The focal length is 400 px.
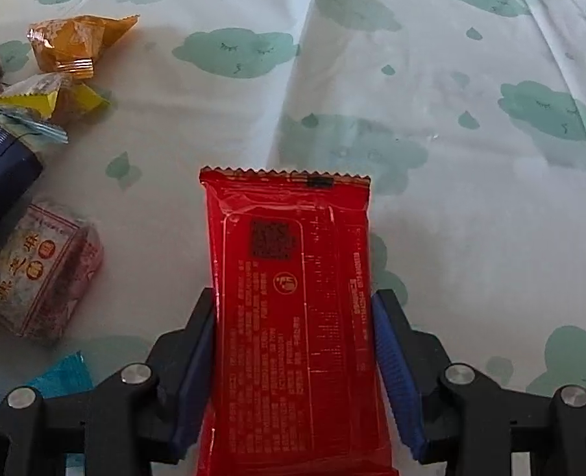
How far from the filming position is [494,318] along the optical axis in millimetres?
135

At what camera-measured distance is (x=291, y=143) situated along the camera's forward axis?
0.554 feet

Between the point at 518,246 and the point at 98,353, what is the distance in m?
0.168

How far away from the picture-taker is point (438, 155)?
6.59 inches

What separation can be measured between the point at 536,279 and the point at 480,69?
127mm

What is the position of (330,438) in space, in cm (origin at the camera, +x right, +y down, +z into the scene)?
(1.0, 5.3, 9.6)

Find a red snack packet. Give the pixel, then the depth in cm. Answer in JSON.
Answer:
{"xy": [298, 327], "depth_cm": 10.9}

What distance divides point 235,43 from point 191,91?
4.4cm

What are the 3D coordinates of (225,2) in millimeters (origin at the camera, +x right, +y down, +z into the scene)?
(-44, -150, 222)

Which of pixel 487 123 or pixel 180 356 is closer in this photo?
pixel 180 356

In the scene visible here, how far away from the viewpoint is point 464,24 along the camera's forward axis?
0.715ft

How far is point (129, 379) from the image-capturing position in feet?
0.243

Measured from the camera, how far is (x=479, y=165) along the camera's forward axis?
0.542 feet

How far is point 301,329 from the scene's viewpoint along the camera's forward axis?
10.8 cm

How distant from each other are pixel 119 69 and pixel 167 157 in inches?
3.00

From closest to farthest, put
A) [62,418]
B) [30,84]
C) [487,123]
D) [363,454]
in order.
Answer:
[62,418]
[363,454]
[30,84]
[487,123]

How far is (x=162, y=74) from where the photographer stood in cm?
19.0

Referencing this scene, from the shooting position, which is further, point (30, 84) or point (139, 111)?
point (139, 111)
